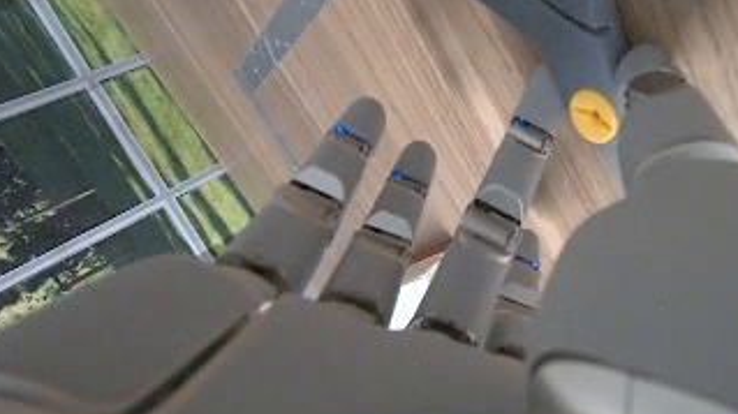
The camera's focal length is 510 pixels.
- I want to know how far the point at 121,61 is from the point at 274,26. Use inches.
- 15 inches
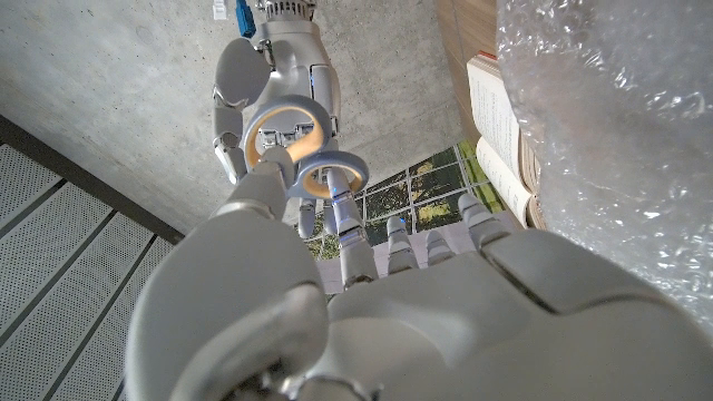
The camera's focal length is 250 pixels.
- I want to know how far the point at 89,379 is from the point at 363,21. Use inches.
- 61 inches
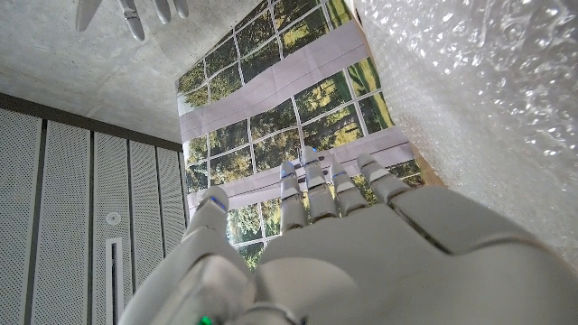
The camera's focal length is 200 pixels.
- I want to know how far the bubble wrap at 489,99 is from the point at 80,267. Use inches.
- 62 inches
